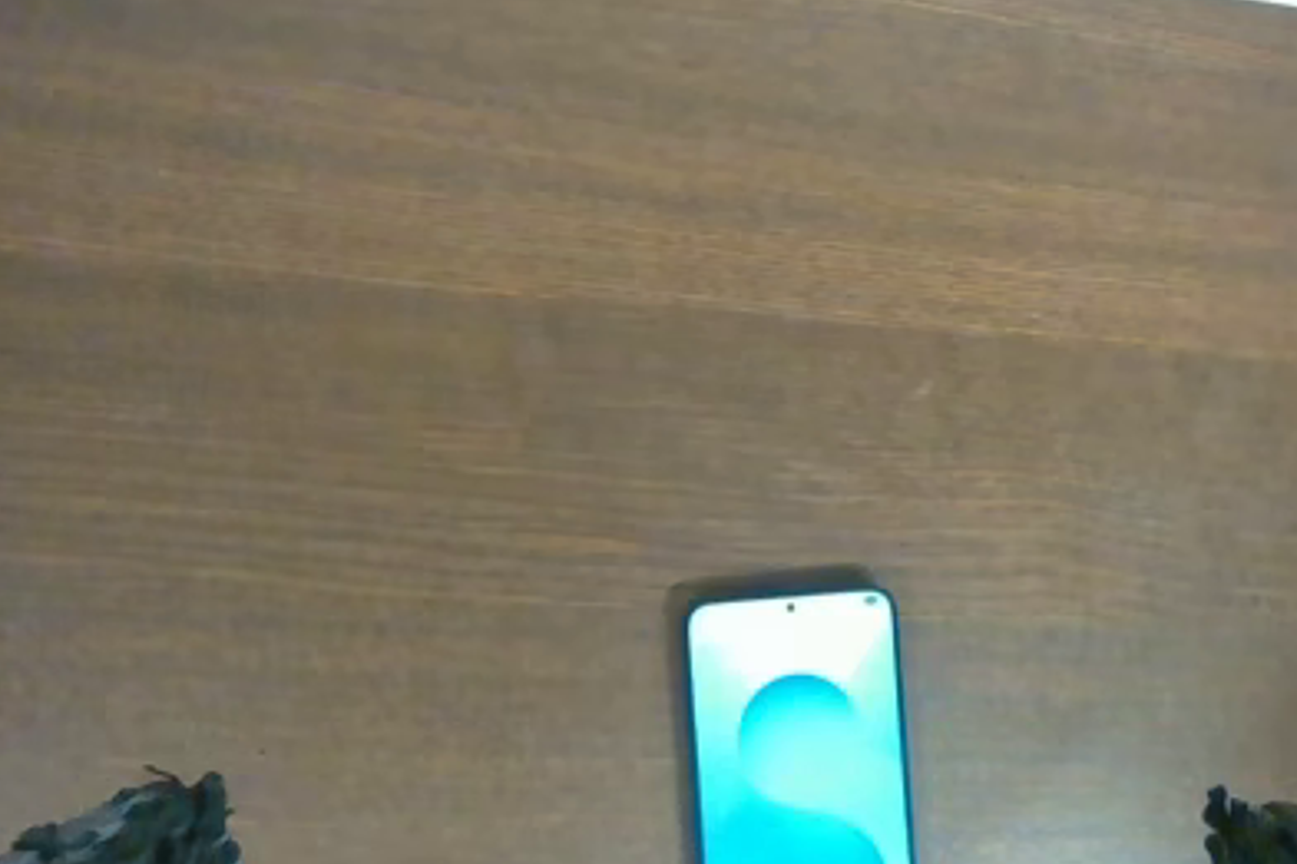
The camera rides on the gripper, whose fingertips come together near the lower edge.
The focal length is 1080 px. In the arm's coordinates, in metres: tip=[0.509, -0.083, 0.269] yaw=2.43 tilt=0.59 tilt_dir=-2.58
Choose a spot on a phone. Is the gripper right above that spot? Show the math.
Phone: at (789, 653)
Going straight down, the gripper lands at: (582, 653)
Error right in the image ≈ 0.070 m
Error up in the image ≈ 0.001 m
Image right, in the arm's axes = (cos(yaw), sin(yaw)) = (cos(2.43), sin(2.43)) = (-0.757, 0.653)
Image up, in the arm's axes = (-sin(yaw), cos(yaw)) = (-0.653, -0.757)
Move = error right × image right + error up × image up = 0.070 × (-0.757, 0.653) + 0.001 × (-0.653, -0.757) = (-0.054, 0.045) m
Goal = tip + move = (0.509, -0.083) + (-0.054, 0.045) = (0.455, -0.038) m
Distance to move = √((-0.054)² + 0.045²) = 0.070 m
Lined up (within 0.02 m)? 0.070 ≥ 0.02, so no
